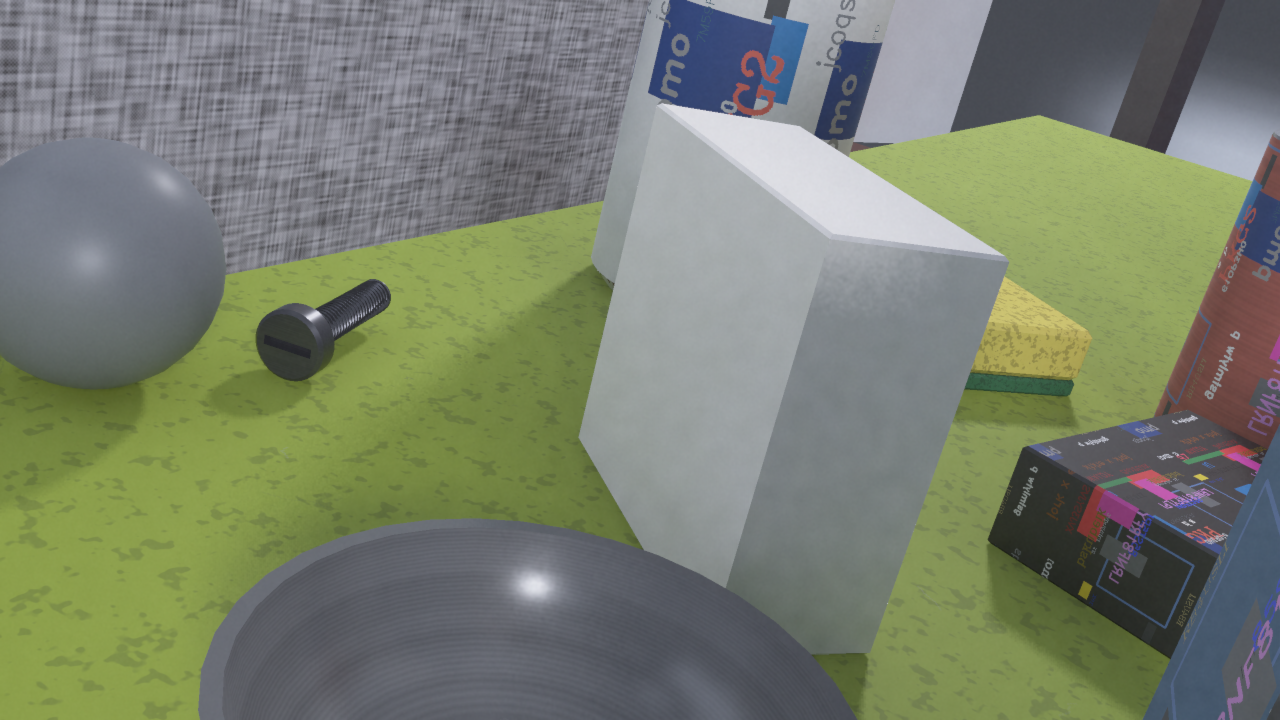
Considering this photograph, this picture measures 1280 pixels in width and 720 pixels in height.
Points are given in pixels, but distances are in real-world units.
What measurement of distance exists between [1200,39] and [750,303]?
2426 mm

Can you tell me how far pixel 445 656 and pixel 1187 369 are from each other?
29.3cm

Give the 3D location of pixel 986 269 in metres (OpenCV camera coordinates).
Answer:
(0.064, -0.017, 0.233)

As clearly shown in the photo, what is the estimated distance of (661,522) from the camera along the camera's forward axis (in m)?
0.276

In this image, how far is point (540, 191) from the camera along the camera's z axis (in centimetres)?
101.4

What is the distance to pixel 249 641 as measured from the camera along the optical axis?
185 mm

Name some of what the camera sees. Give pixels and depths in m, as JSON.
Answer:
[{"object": "box", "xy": [782, 368], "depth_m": 0.231}, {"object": "bolt", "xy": [312, 332], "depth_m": 0.315}]

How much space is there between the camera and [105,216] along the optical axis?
0.265m

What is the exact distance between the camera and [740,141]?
27.5 cm

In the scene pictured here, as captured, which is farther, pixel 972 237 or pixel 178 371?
pixel 178 371

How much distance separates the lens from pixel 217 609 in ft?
0.758

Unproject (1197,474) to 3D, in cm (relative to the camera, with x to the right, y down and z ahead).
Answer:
(14.3, 2.9, 32.7)

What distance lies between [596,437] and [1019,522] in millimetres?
109

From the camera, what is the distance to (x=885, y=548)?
255 mm

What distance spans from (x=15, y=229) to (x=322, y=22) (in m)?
0.515

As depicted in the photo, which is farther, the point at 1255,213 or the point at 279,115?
the point at 279,115

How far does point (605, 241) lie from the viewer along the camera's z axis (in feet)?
1.431

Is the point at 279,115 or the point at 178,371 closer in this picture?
the point at 178,371
